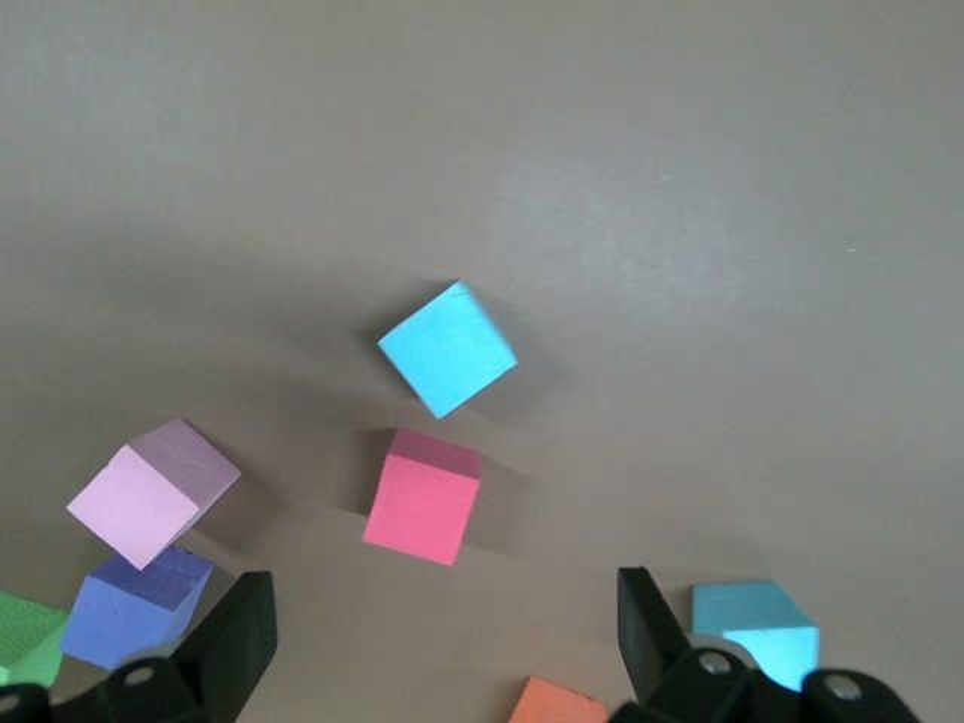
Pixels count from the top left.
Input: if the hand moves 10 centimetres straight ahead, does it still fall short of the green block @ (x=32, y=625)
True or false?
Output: true
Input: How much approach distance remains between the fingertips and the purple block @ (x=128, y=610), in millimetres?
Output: 193
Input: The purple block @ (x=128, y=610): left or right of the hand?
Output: left
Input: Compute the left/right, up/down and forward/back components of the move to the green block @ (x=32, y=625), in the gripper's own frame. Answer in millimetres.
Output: left by 319, down by 161, forward by 246
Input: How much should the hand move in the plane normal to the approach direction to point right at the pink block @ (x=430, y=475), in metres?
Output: left by 0.021, down by 0.031
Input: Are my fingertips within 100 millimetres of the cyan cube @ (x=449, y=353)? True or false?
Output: false
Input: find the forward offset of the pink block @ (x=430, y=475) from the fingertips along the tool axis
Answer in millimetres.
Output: 191
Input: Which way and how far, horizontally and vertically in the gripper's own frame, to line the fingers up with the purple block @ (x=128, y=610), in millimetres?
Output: left by 215, down by 121
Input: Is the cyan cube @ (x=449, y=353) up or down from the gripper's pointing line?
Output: up
